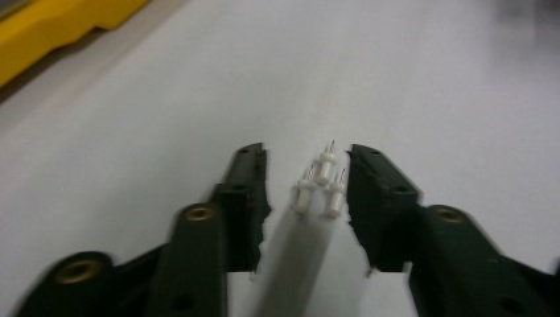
Input: Kindly provide the distance between the counter at (429, 79) and pixel (414, 131). I need it in mm. Roughly is fine. Digits only.
Output: 45
Input: From the camera, how far is the small white plugs at (325, 169)? I need it in mm. Roughly is fine. Digits only.
Output: 133
Input: What's the range from the camera to the counter at (429, 79)? I need it in mm. Roughly is fine. Digits only.
Output: 175
Input: Is pixel (229, 78) more distant from the camera than 200 mm?
Output: no
Input: At what distance from the camera does pixel (476, 118) appear? I need it in mm. Roughly is fine. Digits only.
Output: 164
